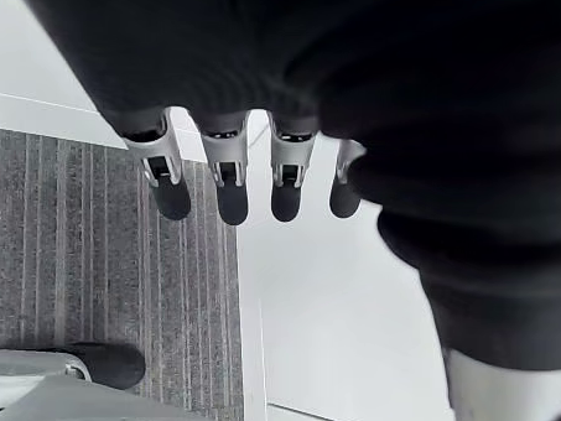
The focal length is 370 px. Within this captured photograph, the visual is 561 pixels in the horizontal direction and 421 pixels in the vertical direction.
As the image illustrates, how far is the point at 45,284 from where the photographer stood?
0.502 metres

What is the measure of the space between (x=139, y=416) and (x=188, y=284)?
47.2 cm

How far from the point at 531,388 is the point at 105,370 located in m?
0.528

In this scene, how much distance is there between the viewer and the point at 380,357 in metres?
0.357

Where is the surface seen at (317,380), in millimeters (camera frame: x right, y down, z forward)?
(46, 213, 447)

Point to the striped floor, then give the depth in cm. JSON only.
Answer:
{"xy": [47, 251], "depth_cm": 51.3}

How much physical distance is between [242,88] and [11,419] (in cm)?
12.2

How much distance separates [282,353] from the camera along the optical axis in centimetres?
50.9

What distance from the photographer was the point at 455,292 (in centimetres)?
5.9

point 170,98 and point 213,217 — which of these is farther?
point 213,217

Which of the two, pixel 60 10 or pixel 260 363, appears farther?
pixel 260 363

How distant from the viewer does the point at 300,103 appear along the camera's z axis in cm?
6.7

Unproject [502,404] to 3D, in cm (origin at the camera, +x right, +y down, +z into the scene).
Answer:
(4.0, 3.5, 6.2)

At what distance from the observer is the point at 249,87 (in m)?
0.070

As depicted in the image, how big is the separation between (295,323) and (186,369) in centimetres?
18.2

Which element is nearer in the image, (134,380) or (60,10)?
(60,10)

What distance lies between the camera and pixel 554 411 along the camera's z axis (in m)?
0.059

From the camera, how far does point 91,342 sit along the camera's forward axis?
503 millimetres
